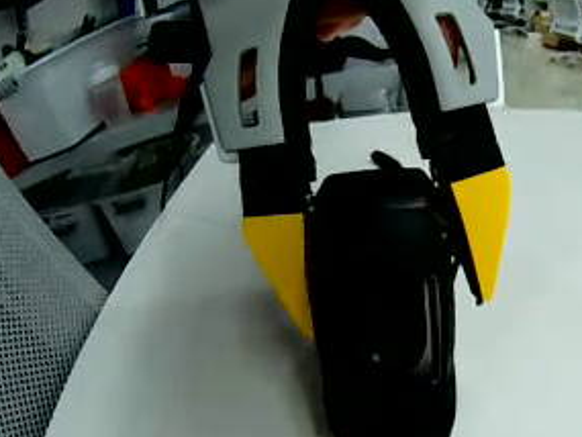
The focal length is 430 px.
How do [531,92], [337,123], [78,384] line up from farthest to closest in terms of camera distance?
1. [531,92]
2. [337,123]
3. [78,384]

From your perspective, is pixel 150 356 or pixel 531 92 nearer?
pixel 150 356

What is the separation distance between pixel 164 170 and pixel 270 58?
1.40m

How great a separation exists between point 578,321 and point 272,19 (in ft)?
0.61

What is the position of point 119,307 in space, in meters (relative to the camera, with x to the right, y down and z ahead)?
(-0.118, 0.053, 0.273)

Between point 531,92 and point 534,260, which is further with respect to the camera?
point 531,92

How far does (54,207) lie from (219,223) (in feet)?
5.15

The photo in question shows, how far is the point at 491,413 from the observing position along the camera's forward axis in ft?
0.47

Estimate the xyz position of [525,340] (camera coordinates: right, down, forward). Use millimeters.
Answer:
(105, 54, 168)

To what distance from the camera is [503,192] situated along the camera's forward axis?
0.13 meters

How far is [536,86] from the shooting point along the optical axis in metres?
2.71

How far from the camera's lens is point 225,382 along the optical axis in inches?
7.67

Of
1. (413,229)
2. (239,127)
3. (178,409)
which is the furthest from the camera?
(178,409)

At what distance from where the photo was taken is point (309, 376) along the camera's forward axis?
0.19 meters

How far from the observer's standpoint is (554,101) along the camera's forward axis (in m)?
2.42

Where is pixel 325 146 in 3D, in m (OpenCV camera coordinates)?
(0.033, -0.073, 0.434)

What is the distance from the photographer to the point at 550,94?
252.6 cm

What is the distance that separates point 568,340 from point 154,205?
1.43 metres

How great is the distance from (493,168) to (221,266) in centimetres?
19.1

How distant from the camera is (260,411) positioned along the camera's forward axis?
6.89 inches

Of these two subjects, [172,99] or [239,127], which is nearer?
[239,127]

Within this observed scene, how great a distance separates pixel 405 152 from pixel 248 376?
0.27 metres

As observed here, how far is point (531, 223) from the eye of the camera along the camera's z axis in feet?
0.79
